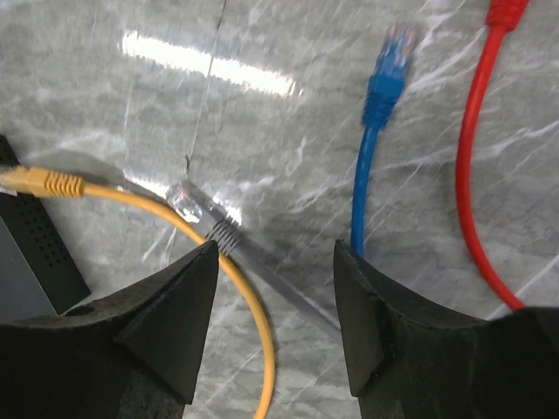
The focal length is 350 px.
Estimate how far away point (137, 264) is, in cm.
19.0
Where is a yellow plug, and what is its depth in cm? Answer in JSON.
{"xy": [39, 182], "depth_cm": 15.7}
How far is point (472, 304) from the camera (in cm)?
17.2
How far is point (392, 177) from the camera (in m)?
0.163
